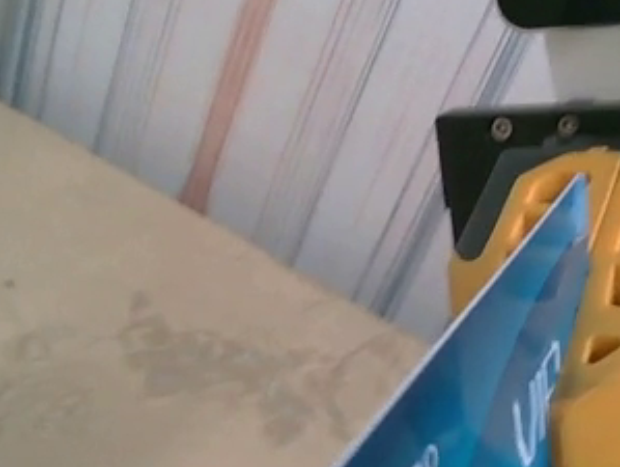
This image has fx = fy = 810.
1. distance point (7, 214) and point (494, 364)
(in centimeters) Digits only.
61.8
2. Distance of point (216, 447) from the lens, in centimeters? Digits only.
51.0
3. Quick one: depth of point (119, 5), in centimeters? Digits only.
82.7
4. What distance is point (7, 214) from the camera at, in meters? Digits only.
0.657
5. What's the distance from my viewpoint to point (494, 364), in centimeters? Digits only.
9.4
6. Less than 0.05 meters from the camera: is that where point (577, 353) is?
No.
